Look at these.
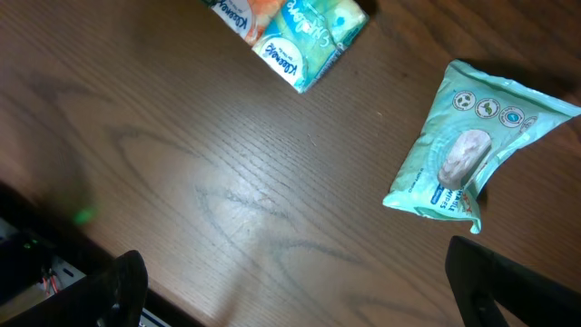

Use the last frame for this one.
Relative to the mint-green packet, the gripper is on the left.
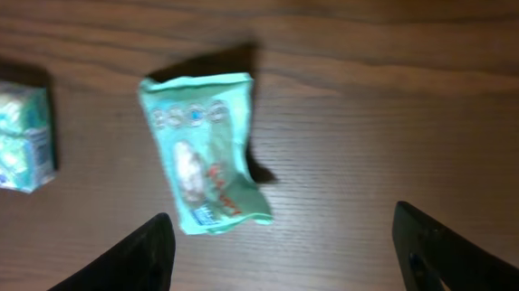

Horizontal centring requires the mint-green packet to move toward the right.
